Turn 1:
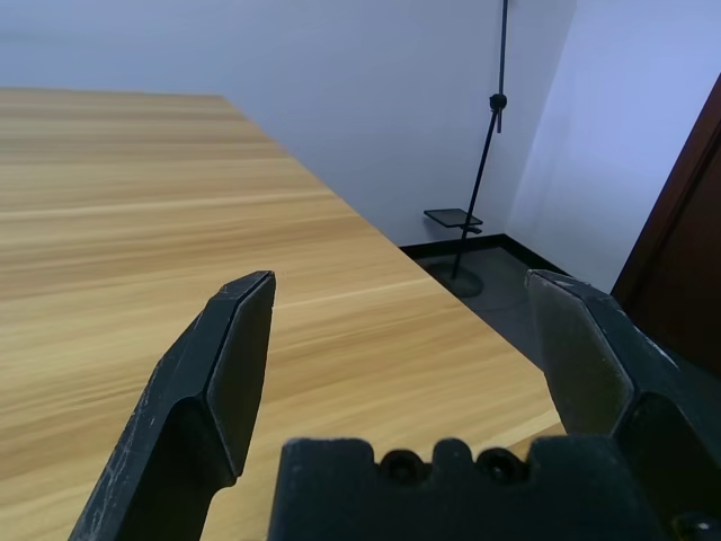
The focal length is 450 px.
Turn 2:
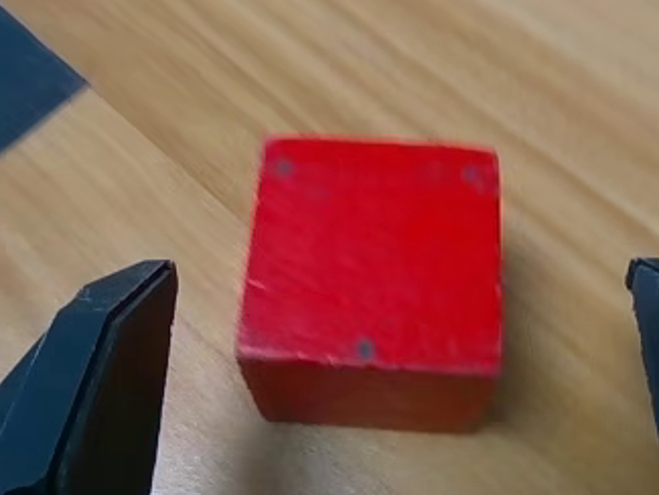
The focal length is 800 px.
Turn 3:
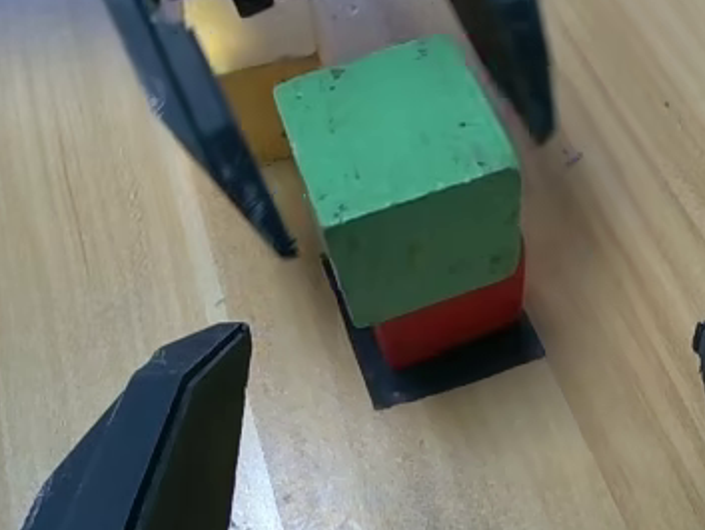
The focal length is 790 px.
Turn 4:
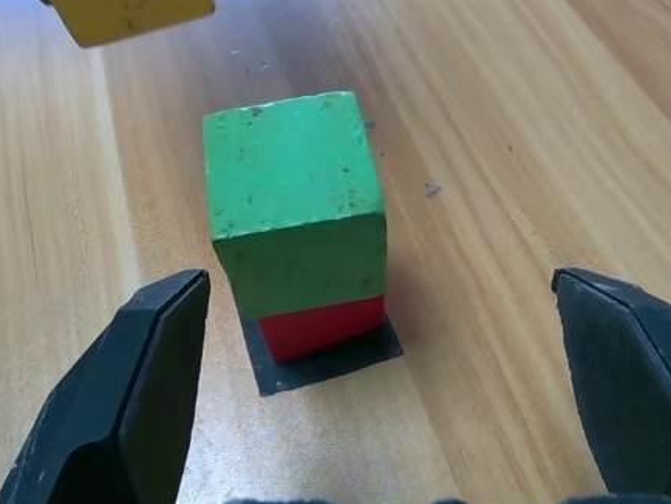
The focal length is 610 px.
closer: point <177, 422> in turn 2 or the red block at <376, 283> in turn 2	red block at <376, 283> in turn 2
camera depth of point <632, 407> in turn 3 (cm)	19
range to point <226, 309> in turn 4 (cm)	21
